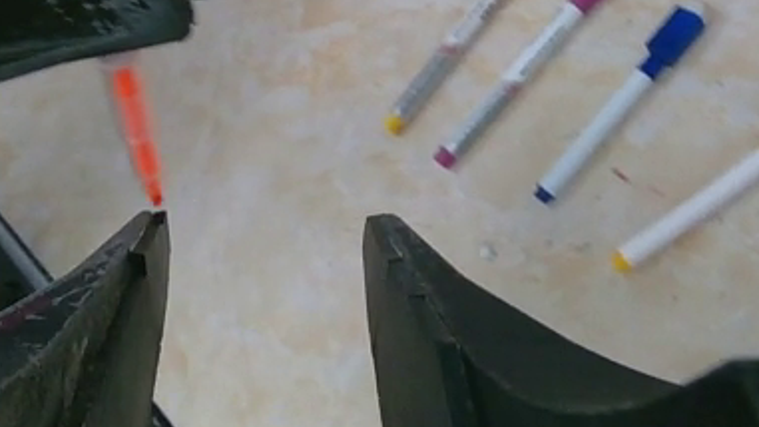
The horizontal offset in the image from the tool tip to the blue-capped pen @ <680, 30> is 0.173 meters to the right.
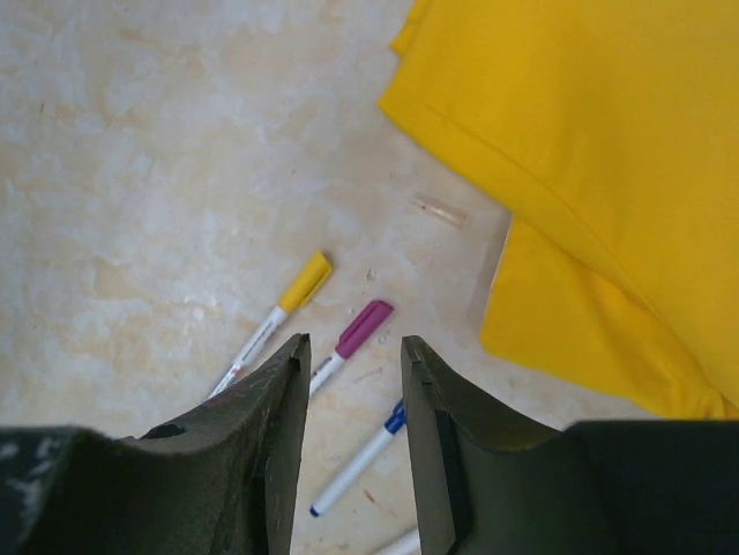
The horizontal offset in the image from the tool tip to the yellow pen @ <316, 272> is 0.028 meters to the left.
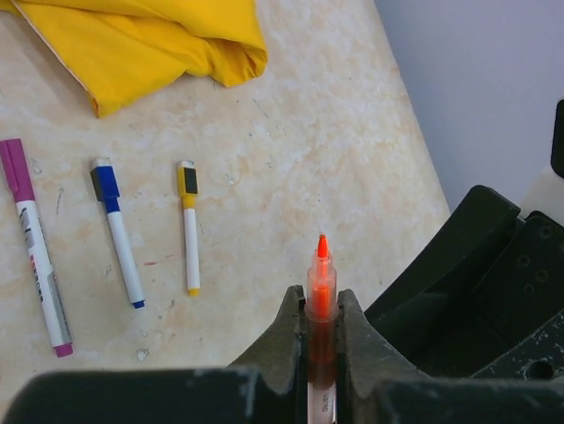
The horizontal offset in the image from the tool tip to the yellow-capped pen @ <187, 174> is 0.116 meters to the left.
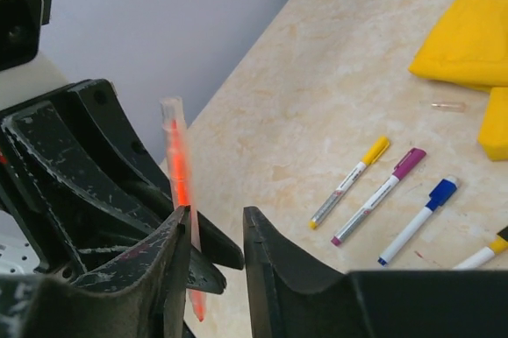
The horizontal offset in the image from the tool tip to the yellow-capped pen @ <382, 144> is 0.188 meters to the right.
